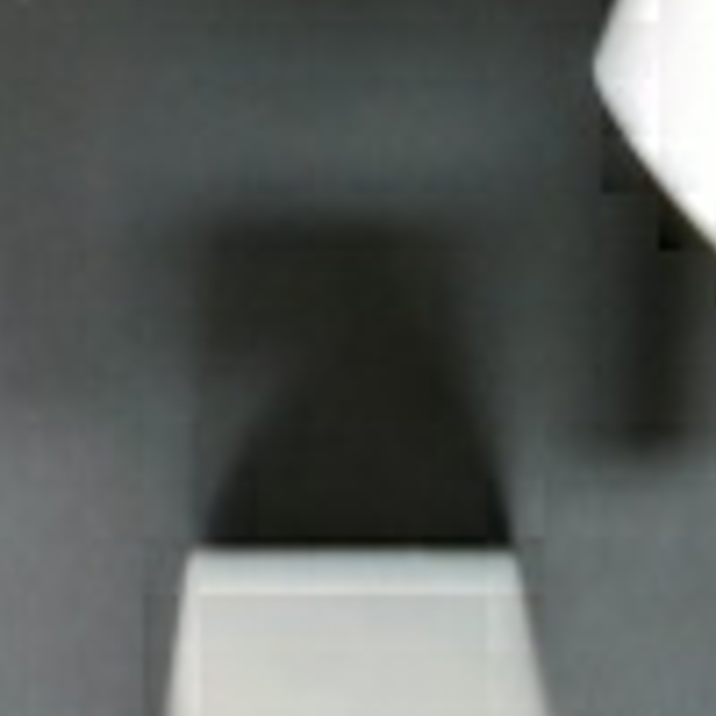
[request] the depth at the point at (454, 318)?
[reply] ~4.1 inches
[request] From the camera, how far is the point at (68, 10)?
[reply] ~3.8 inches
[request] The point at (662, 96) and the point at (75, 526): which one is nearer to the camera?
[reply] the point at (662, 96)
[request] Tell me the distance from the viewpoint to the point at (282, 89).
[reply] ~3.9 inches
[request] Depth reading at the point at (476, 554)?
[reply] ~4.3 inches
